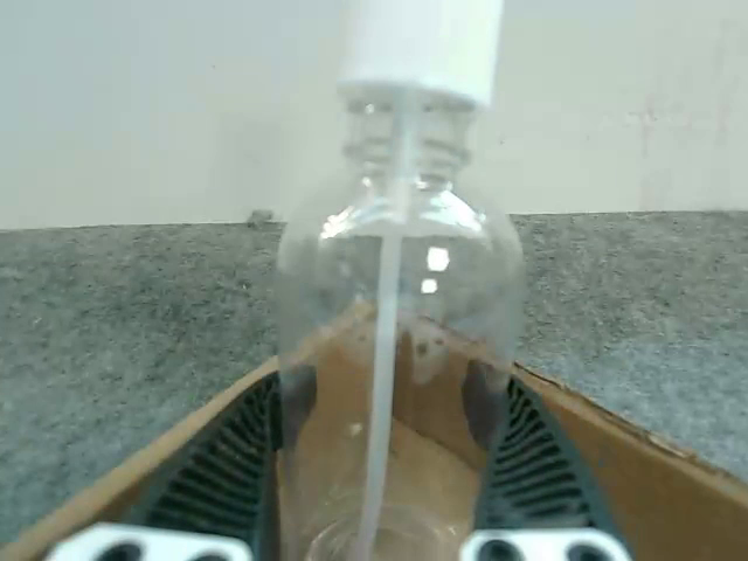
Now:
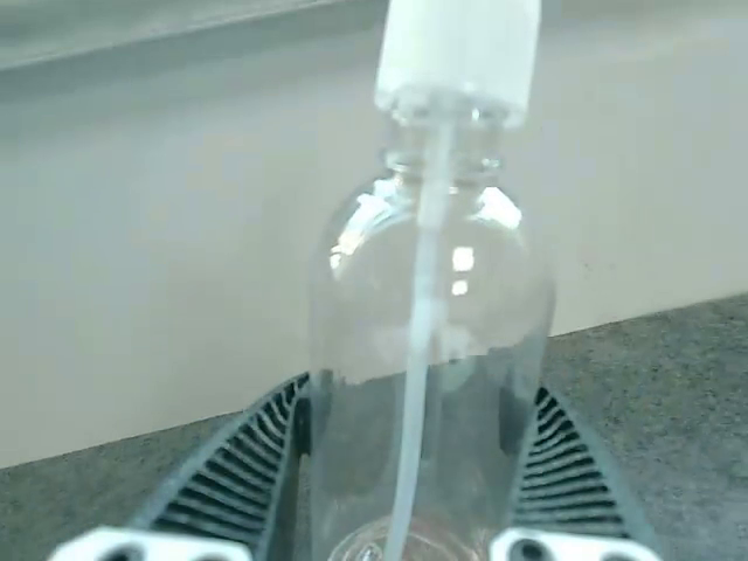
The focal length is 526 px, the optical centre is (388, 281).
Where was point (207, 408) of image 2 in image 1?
[96, 212]
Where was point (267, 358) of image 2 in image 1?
[191, 148]
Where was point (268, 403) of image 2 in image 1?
on the gripper
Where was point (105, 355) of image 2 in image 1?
out of view
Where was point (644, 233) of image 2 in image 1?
[730, 75]
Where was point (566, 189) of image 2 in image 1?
out of view
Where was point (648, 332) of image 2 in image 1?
[700, 223]
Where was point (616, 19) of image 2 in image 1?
out of view
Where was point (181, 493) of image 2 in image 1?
on the gripper
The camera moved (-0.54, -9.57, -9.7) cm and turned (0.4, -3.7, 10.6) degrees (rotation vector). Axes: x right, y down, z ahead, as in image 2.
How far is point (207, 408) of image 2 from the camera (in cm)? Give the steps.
Same point in image 1: (96, 212)
Lens distortion: small
Corrected for the turn = (96, 212) rotated by (-0.4, 3.7, -10.6) degrees = (132, 268)
Shift in y = 268 - 408 = -140 px
Pixels from centre = 268 - 281 = -13 px
Depth = (focal length * move down - pixels from centre * move ahead) / shift = (526 * (-9.57) - (-13) * (-9.7)) / (-140) = (-5033.82 - 126.1) / (-140) = -5159.92 / (-140) = 36.9 cm
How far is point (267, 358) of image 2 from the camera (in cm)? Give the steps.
Same point in image 1: (191, 148)
Lens distortion: small
Corrected for the turn = (191, 148) rotated by (-0.4, 3.7, -10.6) degrees = (209, 189)
Shift in y = 189 - 358 = -169 px
Pixels from centre = 189 - 281 = -92 px
Depth = (focal length * move down - pixels from centre * move ahead) / shift = (526 * (-9.57) - (-92) * (-9.7)) / (-169) = (-5033.82 - 892.4) / (-169) = -5926.22 / (-169) = 35.1 cm
